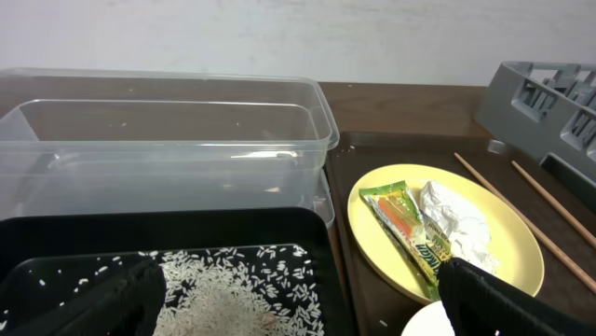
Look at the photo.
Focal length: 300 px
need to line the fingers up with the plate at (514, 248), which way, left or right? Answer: right
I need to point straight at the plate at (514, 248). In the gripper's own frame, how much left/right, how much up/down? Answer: 215 millimeters to the right, 132 millimeters down
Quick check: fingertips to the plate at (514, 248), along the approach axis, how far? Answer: 164 millimeters
